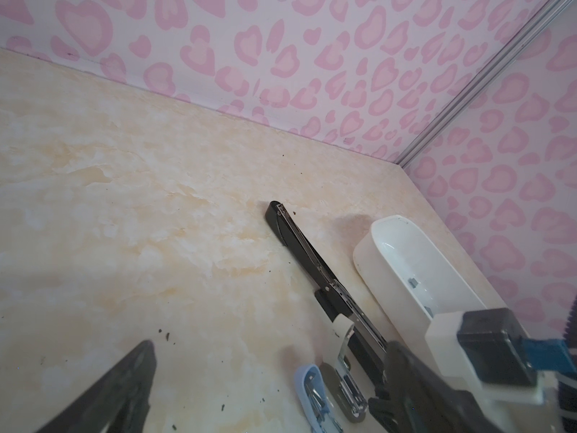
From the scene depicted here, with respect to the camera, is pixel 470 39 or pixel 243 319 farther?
pixel 470 39

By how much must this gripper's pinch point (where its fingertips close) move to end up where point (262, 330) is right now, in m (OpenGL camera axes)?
(-0.022, -0.071, -0.182)

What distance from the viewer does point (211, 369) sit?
22.6 cm

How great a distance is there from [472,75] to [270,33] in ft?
1.992

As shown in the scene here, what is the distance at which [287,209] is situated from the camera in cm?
42.8

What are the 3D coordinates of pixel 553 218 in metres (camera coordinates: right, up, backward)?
(0.614, -0.005, -0.625)

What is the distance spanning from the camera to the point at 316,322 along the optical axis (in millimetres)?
319

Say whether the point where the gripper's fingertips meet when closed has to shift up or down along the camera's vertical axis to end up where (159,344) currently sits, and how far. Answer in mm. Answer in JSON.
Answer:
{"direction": "down", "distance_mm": 61}

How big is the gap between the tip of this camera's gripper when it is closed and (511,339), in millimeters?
143

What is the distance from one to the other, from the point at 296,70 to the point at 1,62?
1.604ft

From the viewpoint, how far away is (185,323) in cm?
23.8

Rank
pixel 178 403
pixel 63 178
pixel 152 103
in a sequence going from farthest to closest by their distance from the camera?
pixel 152 103 > pixel 63 178 > pixel 178 403

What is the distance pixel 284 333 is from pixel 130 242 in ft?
0.658

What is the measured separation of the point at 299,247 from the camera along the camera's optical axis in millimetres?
351

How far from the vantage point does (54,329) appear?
0.183 meters

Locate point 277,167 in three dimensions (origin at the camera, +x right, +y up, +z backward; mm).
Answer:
(-26, 91, -487)

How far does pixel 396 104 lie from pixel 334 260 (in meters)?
0.527

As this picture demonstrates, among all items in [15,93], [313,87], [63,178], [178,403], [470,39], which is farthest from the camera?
[470,39]

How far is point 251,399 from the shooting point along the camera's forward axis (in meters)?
0.230

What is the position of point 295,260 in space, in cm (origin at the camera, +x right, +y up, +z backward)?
(0.8, -6.1, -36.4)

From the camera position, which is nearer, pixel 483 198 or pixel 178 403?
pixel 178 403

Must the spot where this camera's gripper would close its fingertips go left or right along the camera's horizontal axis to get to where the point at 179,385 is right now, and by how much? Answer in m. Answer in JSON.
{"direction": "left", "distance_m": 0.088}

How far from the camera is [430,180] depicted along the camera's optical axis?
840mm

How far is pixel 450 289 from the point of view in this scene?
451 millimetres

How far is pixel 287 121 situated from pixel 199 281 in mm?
475

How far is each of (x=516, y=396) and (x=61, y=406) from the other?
29.5cm

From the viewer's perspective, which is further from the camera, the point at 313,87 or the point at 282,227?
the point at 313,87
